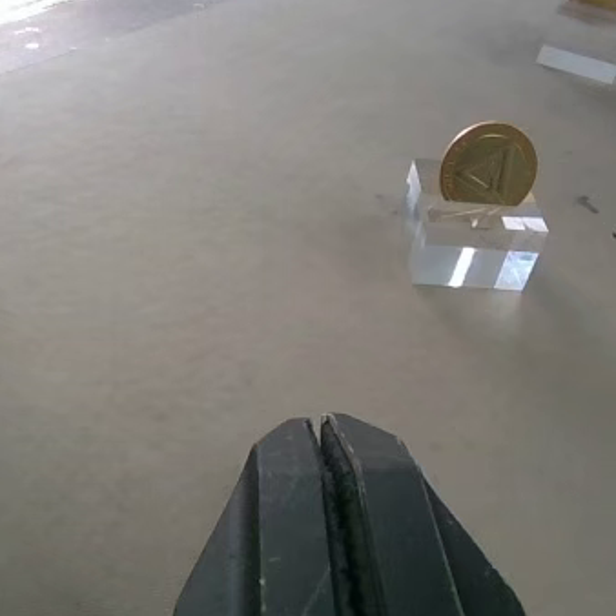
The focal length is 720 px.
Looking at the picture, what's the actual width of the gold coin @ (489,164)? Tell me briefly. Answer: About 2.6 cm across.
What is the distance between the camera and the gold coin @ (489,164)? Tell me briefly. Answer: 19.7 cm, roughly.
